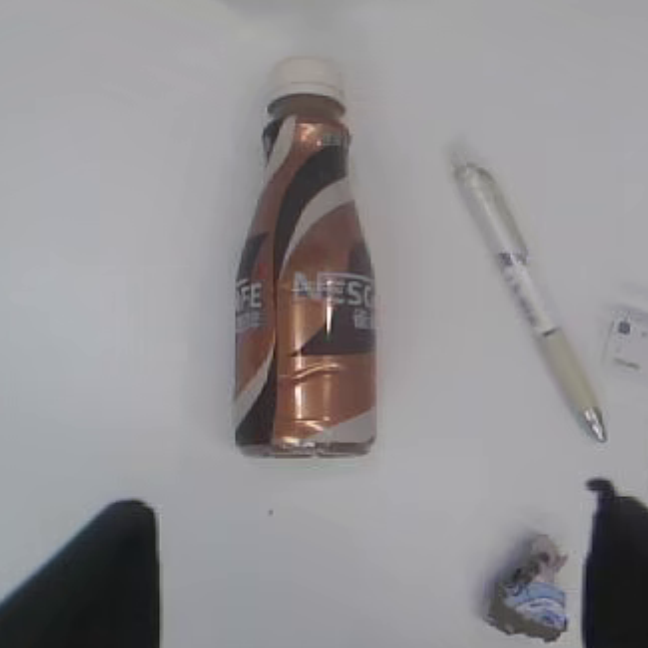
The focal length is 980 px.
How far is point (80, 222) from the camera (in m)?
0.42
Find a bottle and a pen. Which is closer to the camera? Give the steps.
Bottle: at (304, 282), depth ≈ 37.7 cm
Pen: at (481, 192), depth ≈ 44.0 cm
Comparison: 37.7 < 44.0
Closer to the camera: bottle
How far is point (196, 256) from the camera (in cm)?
42.7
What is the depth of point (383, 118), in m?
0.45
